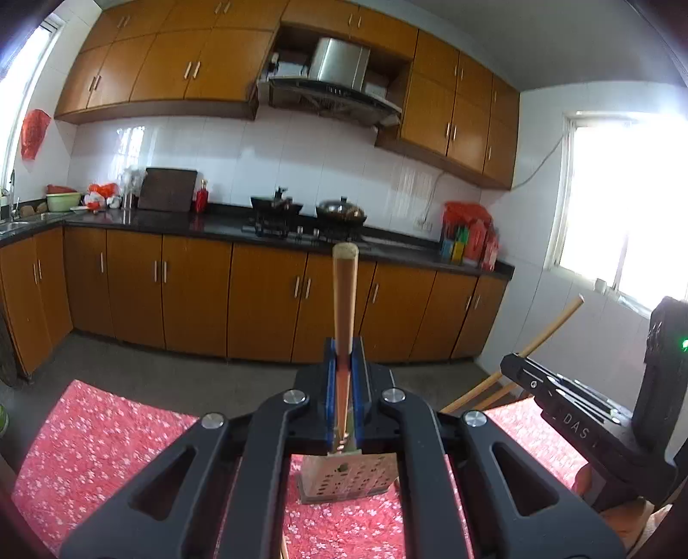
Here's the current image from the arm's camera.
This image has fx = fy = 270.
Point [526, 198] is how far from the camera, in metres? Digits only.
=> 1.62
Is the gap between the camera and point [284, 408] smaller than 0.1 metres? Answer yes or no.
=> yes
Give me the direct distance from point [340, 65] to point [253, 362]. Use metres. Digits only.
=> 1.90
